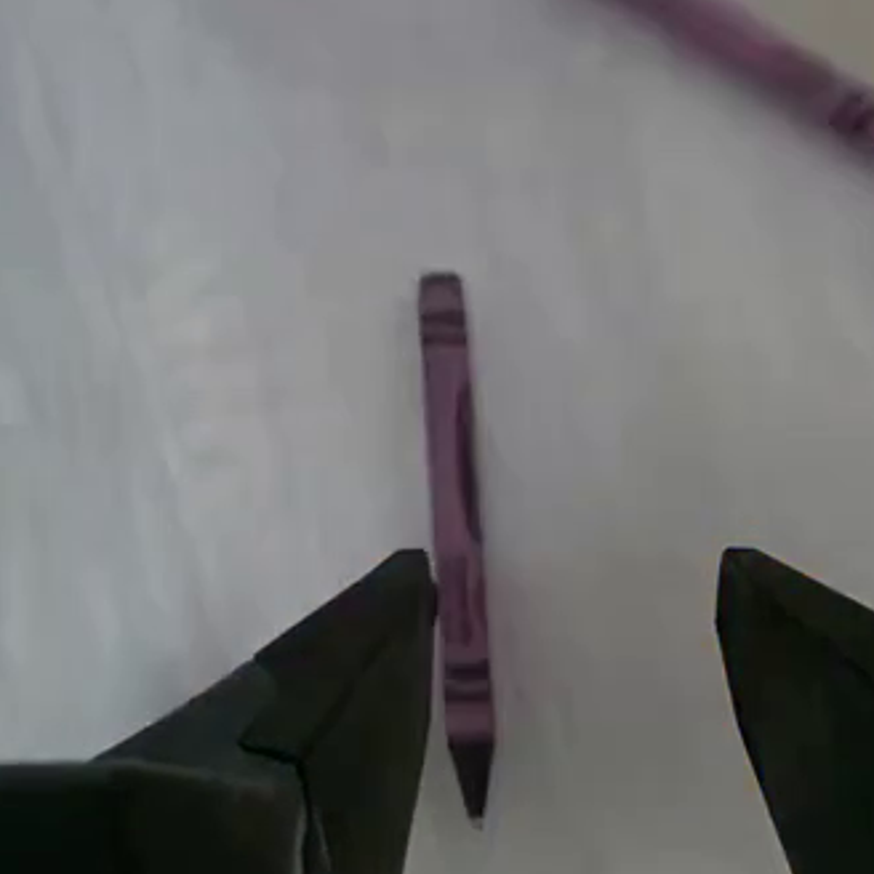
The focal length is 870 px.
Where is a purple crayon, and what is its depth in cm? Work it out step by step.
Location: (446, 488)
Edges: (440, 272), (476, 820)
Apparent size = √((476 − 440)² + (820 − 272)²) = 549 px
Actual size ≈ 9.1 cm
Depth = focal length × actual size / apparent size = 870 × 9.1 / 549 = 14.4 cm
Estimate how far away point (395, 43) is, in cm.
17.0
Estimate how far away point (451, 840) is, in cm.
13.1
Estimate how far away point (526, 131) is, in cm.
16.5
